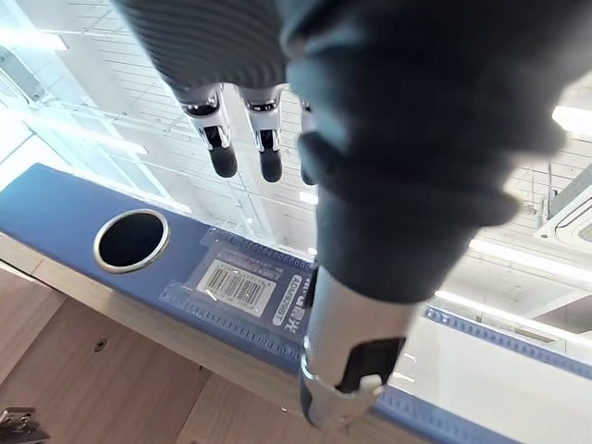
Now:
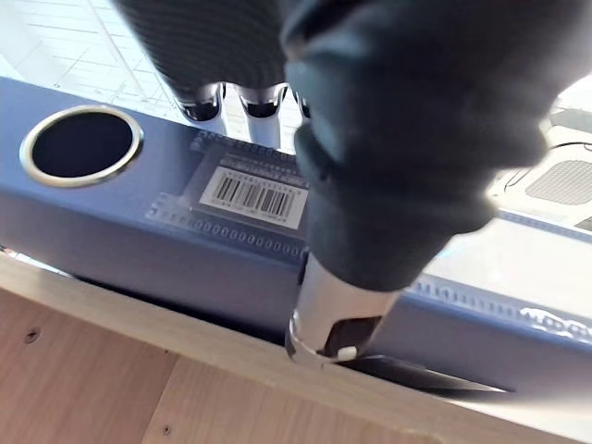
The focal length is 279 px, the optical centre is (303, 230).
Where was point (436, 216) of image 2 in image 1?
on the gripper
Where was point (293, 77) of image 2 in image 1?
on the gripper
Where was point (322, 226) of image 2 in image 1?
on the gripper
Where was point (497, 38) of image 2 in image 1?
on the gripper
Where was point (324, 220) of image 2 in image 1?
on the gripper
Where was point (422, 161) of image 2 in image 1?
on the gripper
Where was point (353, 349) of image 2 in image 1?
on the gripper
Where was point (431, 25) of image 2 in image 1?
on the gripper
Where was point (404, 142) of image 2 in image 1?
on the gripper
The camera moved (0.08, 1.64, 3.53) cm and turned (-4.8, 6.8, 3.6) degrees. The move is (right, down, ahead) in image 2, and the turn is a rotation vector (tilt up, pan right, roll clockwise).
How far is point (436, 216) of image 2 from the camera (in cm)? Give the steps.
In image 1: it moves with the camera, so can't triangulate
Depth ≈ 5.2 cm
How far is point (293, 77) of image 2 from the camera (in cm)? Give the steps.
In image 1: it moves with the camera, so can't triangulate
Depth ≈ 5.4 cm
